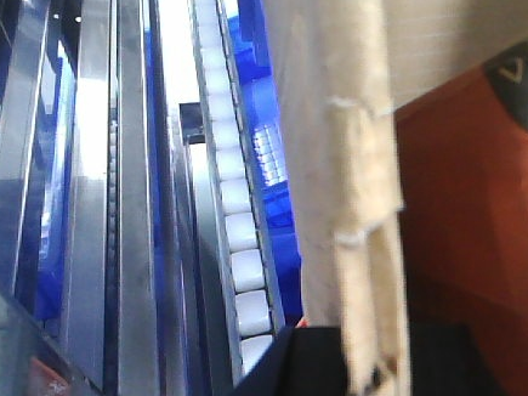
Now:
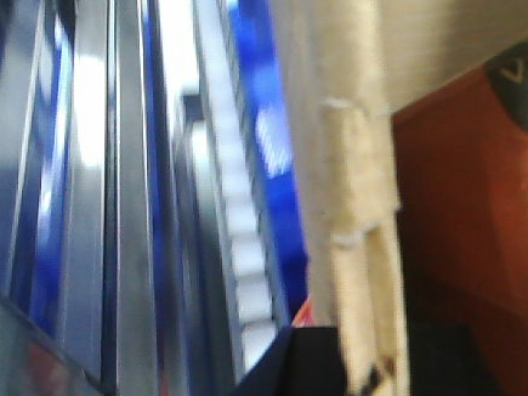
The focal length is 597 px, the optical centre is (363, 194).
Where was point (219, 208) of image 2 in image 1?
[218, 219]
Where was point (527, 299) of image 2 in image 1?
on the gripper
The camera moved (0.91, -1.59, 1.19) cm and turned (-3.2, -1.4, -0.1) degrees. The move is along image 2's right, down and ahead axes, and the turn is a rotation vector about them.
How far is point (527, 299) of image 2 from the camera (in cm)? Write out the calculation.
Match in image 1: it moves with the camera, so can't triangulate
Depth ≈ 12.0 cm
